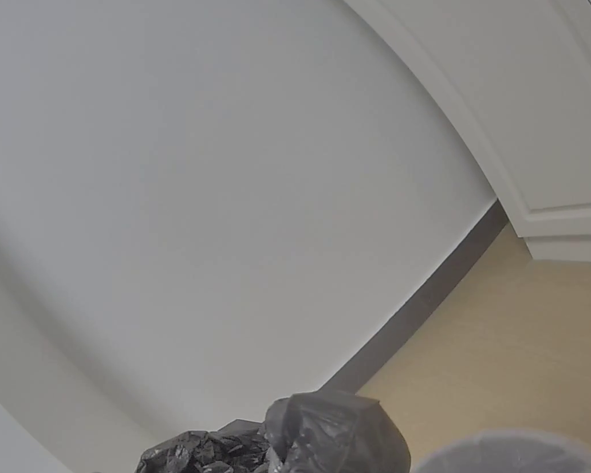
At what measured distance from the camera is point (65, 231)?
631 mm

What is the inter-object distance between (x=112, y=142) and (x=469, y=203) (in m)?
1.039

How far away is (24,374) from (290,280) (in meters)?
0.656

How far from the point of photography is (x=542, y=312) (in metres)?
0.528

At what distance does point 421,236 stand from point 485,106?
40.4 centimetres

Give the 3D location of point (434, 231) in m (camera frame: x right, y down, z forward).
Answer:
(0.414, -0.027, 0.855)

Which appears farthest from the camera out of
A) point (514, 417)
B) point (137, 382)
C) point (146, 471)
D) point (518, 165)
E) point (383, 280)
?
point (383, 280)

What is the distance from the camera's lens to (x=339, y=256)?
0.778 metres

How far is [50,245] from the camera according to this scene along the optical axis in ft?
2.025

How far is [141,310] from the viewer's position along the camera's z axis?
2.144ft

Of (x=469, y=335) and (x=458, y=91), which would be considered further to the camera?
(x=469, y=335)

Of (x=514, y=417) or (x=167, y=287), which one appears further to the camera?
(x=167, y=287)

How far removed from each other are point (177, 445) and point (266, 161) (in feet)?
2.390

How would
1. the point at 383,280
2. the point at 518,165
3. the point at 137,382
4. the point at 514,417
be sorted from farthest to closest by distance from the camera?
the point at 383,280 → the point at 137,382 → the point at 518,165 → the point at 514,417

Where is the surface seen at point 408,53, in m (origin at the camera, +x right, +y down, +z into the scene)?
(0.242, -0.412, 0.606)

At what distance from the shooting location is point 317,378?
731mm

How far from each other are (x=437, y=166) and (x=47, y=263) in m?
1.122

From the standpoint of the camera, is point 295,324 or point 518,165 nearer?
point 518,165

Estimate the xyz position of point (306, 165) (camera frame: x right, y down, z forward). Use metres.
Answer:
(0.028, -0.184, 0.783)

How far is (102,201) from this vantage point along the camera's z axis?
66.0cm

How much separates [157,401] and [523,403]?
82.3 cm

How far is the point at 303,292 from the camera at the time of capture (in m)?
0.747

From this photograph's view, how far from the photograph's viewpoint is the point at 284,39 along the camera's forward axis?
0.808 meters
